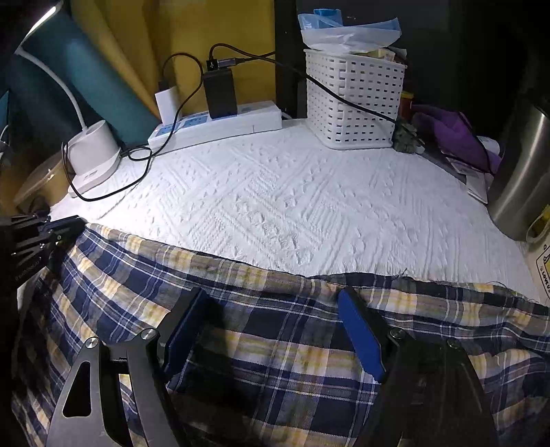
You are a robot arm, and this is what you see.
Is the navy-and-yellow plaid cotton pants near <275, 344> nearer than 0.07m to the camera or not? No
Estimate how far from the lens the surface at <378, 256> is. 0.136m
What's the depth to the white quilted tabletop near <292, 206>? 0.171m
